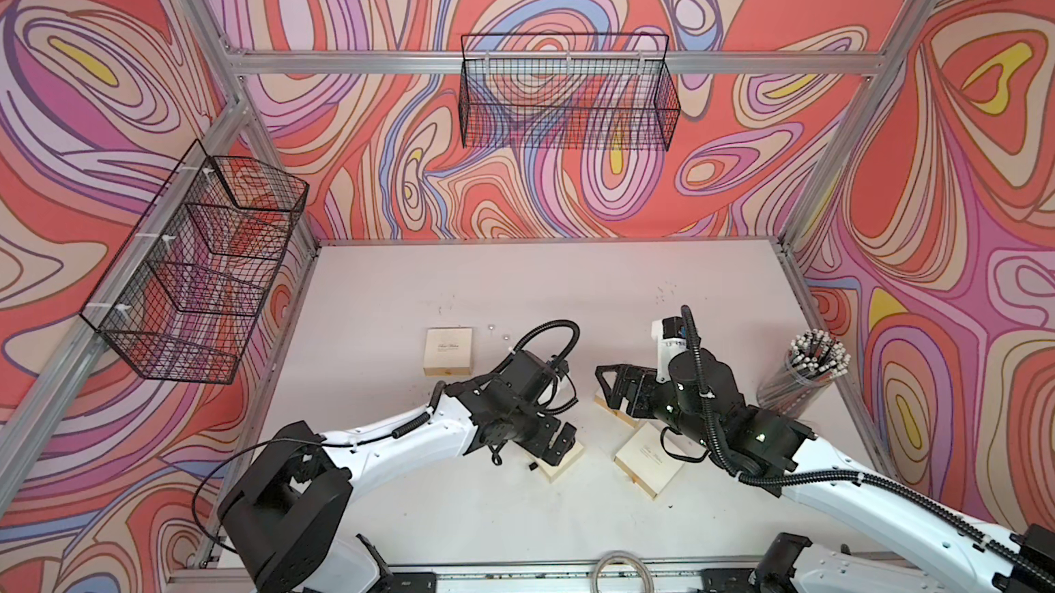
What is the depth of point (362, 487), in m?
0.464
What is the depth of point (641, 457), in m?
0.856
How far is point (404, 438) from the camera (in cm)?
51.3
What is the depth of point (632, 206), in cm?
119.3
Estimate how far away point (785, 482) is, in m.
0.526
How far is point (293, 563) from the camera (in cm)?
42.3
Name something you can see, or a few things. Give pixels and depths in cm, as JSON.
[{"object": "coiled clear cable", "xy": [640, 563], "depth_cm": 76.2}, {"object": "cup of pencils", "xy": [811, 362], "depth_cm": 80.6}]
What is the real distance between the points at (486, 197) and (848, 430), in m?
0.872
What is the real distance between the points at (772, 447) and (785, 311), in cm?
66.0
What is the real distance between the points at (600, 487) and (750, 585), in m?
0.258
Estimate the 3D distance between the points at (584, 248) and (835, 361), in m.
0.610
